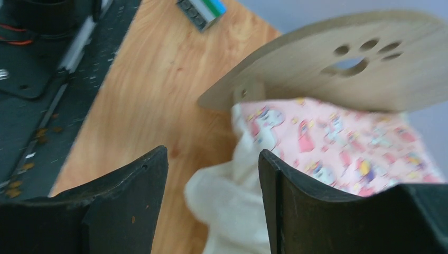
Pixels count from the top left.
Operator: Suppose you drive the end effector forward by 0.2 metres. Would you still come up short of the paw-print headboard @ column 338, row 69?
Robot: No.
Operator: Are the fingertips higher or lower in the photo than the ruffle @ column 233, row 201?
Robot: Higher.
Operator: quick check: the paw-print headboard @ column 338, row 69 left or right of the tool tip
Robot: Right.
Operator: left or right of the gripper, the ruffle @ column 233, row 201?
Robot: Right.
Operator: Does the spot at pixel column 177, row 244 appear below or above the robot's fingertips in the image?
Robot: Below.
